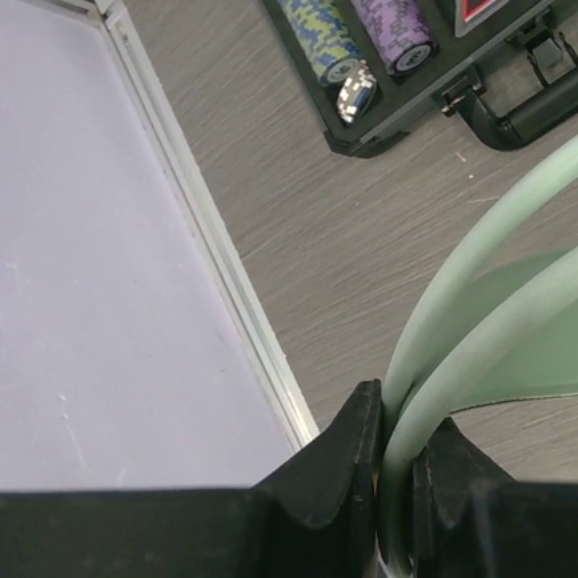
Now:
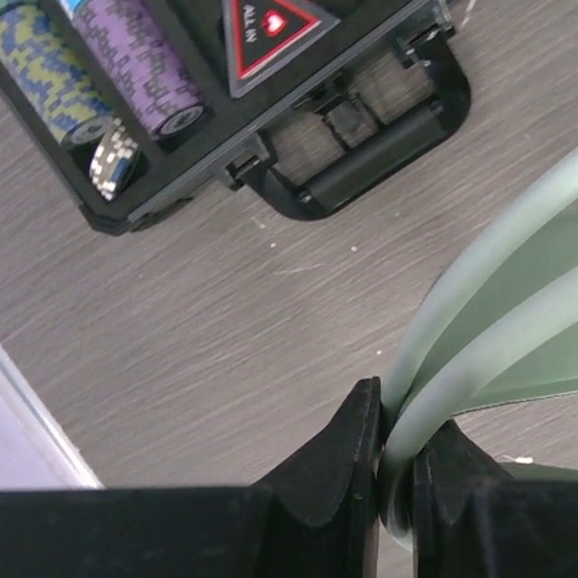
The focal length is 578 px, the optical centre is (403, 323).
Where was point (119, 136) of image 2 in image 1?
[363, 71]
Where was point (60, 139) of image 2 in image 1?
[320, 74]
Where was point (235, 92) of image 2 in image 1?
[458, 32]
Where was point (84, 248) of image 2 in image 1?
[317, 179]
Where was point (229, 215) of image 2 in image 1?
[436, 150]
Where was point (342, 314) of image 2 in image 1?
[525, 240]
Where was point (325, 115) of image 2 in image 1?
[531, 51]
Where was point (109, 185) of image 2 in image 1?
[351, 109]
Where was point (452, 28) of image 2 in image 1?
out of view
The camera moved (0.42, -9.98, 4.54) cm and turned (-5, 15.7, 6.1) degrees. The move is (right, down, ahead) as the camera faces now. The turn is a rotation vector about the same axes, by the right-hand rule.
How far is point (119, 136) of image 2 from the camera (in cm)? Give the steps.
In image 1: (363, 71)
Lens distortion: small
Corrected for the turn = (363, 71) rotated by (5, -15.7, -6.1) degrees = (157, 4)
Parallax in y = 4 − 136 = -132 px
Pixels from centre = 4 − 323 = -319 px
Depth = (focal length × move down − pixels from centre × move ahead) / parallax = (578 × (-9.98) − (-319) × 4.54) / (-132) = (-5768.44 − (-1448.26)) / (-132) = -4320.18 / (-132) = 32.7 cm
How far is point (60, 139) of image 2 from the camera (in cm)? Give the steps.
In image 1: (320, 74)
Lens distortion: small
Corrected for the turn = (320, 74) rotated by (5, -15.7, -6.1) degrees = (105, 6)
Parallax in y = 6 − 139 = -133 px
Pixels from centre = 6 − 323 = -317 px
Depth = (focal length × move down − pixels from centre × move ahead) / parallax = (578 × (-9.98) − (-317) × 4.54) / (-133) = (-5768.44 − (-1439.18)) / (-133) = -4329.26 / (-133) = 32.6 cm
